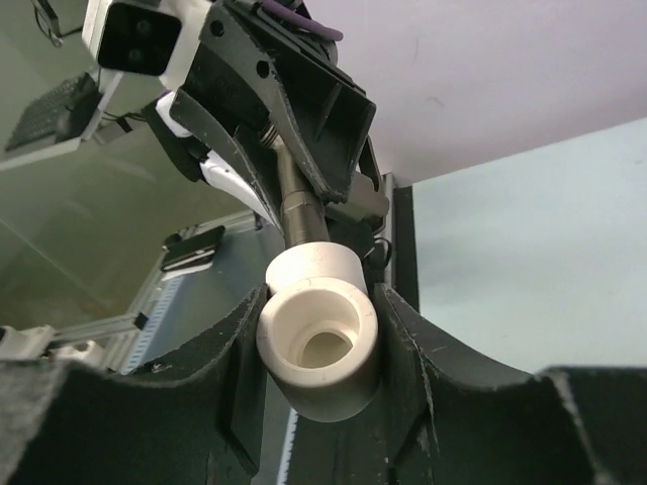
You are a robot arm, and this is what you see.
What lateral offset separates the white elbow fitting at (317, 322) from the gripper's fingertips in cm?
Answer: Should be 0.2 cm left.
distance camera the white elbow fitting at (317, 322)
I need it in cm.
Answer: I'd say 12.2 cm.
